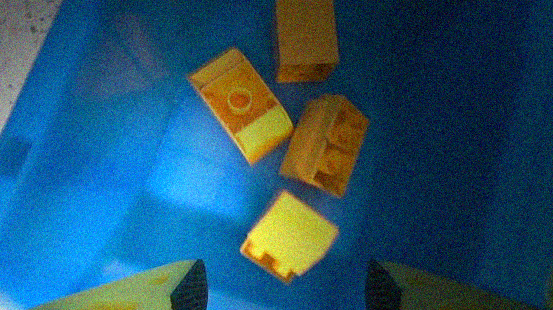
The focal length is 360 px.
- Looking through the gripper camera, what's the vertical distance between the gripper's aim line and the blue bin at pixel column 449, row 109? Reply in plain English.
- You need 0.7 inches up.
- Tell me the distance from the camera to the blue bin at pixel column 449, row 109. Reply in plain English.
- 6.0 inches or so.
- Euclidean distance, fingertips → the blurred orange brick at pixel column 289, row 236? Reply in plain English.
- 2.9 inches from the fingertips.
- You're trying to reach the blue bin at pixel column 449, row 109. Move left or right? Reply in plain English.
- My answer: right.
